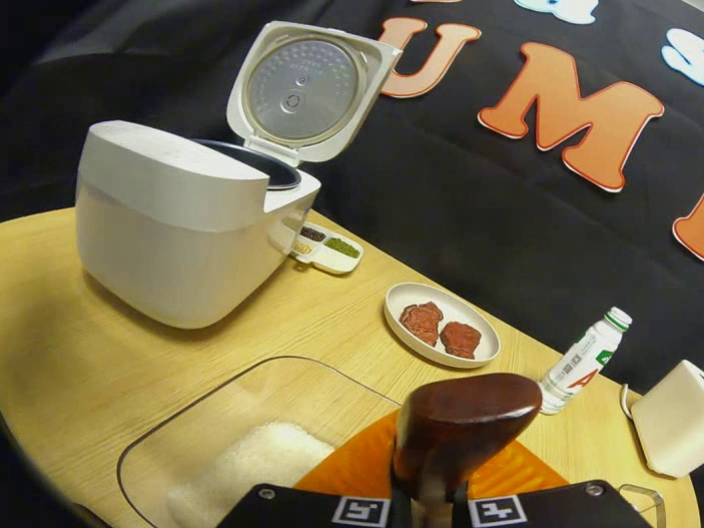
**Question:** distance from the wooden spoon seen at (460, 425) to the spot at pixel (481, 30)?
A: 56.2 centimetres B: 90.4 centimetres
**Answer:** B

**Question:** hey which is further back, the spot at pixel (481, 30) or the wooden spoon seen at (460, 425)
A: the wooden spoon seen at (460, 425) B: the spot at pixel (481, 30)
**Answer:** B

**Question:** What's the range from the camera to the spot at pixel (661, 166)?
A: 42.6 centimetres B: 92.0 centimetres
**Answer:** A

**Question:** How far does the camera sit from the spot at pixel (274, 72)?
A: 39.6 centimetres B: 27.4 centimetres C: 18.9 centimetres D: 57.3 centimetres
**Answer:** A

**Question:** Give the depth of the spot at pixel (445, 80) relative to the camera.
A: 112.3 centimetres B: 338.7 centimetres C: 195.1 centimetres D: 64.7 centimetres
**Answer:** D

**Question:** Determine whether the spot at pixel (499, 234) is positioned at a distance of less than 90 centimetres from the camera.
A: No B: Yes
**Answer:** B

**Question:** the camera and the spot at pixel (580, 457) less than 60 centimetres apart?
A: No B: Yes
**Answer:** B

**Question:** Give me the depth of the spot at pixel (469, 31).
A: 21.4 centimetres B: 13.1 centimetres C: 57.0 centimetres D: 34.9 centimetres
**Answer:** C

